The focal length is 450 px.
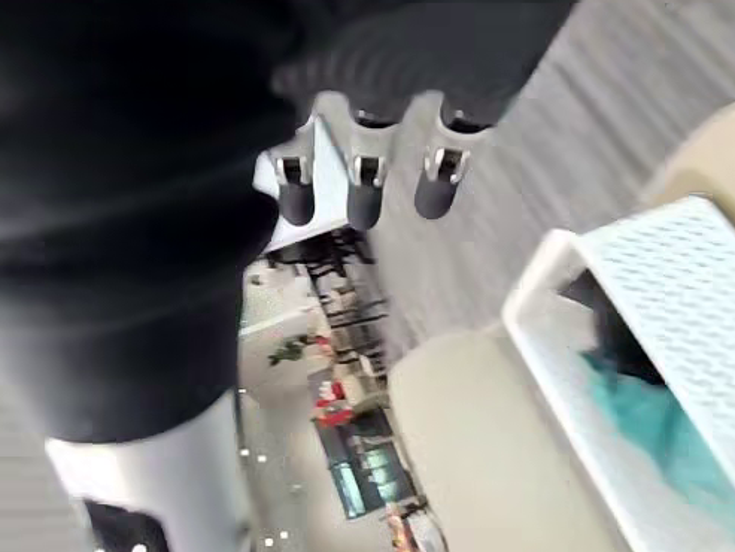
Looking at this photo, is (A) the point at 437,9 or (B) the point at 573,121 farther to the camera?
(B) the point at 573,121

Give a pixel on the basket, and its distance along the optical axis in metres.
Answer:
(699, 331), 0.343 metres

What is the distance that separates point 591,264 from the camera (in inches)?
14.54

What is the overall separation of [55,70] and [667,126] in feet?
3.560

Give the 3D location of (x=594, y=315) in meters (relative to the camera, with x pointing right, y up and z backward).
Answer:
(0.239, -0.042, -0.477)

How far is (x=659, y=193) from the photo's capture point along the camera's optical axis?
0.421 meters

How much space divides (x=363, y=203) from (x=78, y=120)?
0.492ft

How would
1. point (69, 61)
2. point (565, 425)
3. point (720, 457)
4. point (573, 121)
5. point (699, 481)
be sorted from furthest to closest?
point (573, 121) > point (565, 425) > point (699, 481) > point (720, 457) > point (69, 61)

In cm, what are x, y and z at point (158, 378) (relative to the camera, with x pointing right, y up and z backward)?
(-2.7, -1.3, -5.9)

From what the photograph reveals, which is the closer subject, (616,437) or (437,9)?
(437,9)

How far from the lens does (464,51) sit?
2.39 inches

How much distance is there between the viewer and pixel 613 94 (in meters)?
0.993

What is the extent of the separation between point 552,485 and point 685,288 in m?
0.325

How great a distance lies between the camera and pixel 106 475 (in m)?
0.063

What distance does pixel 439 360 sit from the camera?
2.109 ft

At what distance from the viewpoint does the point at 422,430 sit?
0.649 metres

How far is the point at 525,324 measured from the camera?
22.88 inches

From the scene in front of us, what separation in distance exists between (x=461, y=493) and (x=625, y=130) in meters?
0.851
